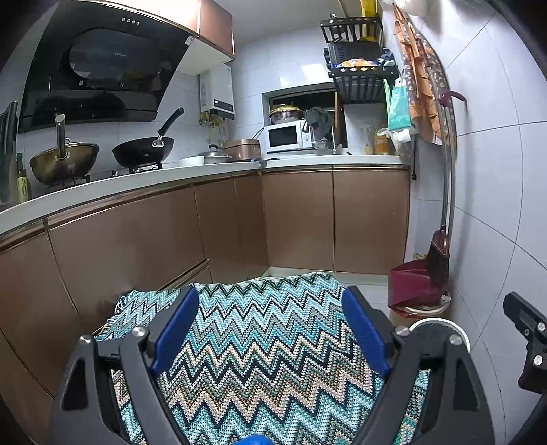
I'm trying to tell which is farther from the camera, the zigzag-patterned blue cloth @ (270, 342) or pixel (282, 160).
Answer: Pixel (282, 160)
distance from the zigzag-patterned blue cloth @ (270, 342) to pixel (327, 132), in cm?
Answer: About 145.1 cm
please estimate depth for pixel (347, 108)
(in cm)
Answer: About 141.8 cm
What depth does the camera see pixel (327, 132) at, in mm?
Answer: About 1386 mm
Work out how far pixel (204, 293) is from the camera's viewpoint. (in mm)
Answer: About 518 mm
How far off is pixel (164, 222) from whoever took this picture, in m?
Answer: About 0.646 m
